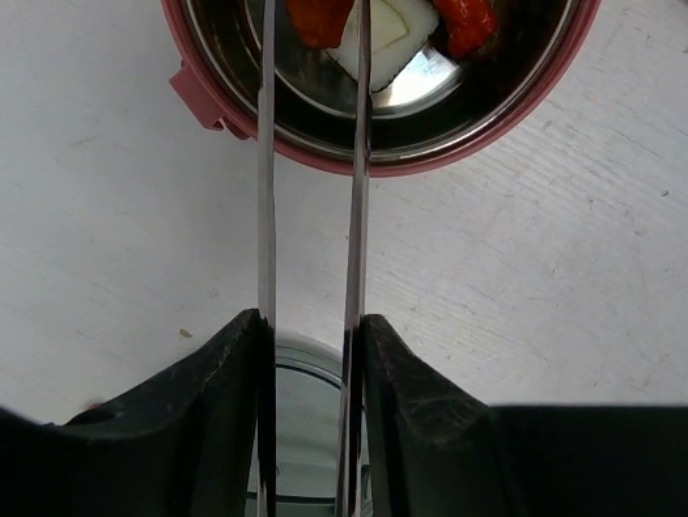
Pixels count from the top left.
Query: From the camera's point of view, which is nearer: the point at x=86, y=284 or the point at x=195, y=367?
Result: The point at x=195, y=367
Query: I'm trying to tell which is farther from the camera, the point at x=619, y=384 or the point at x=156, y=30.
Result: The point at x=619, y=384
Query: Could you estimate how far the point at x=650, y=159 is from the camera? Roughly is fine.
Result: 24 centimetres
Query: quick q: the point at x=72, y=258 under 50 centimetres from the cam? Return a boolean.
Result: True
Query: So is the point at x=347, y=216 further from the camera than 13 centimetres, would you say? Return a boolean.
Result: True
